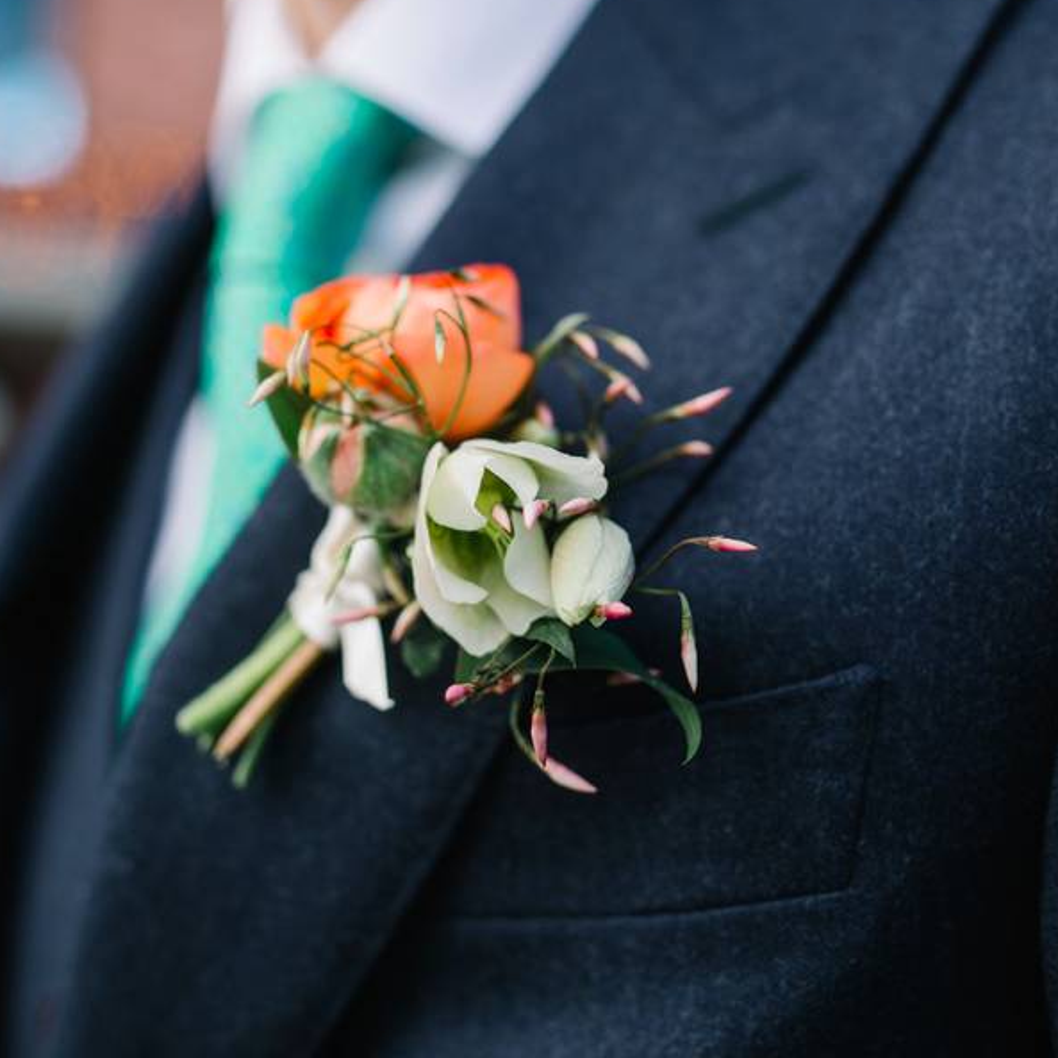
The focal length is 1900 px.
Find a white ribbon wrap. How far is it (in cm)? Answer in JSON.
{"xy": [345, 598], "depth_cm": 35.1}
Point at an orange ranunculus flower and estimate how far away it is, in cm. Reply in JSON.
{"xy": [373, 334], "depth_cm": 32.7}
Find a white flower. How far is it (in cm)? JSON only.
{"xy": [482, 557], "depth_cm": 31.2}
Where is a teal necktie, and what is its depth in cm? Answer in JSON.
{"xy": [256, 288], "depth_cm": 45.6}
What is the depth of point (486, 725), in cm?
36.4
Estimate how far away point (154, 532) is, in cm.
52.4
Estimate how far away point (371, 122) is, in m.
0.461
